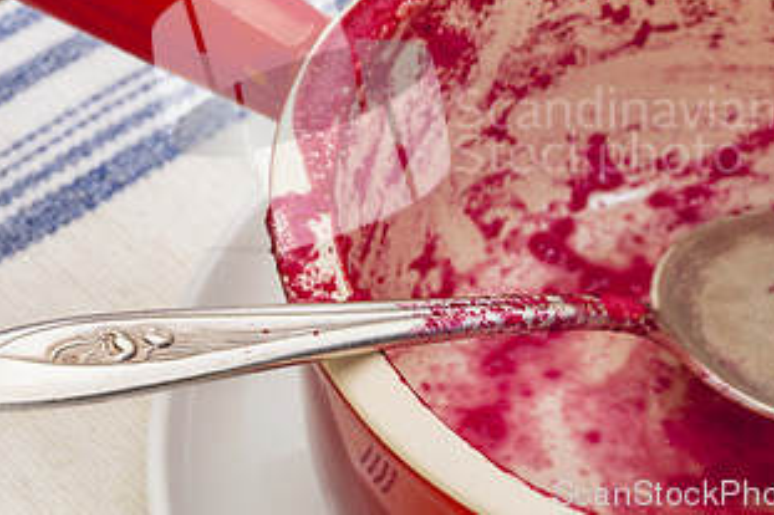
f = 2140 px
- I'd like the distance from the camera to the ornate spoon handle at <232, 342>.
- Roughly 29.1 cm
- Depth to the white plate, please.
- Roughly 35.4 cm
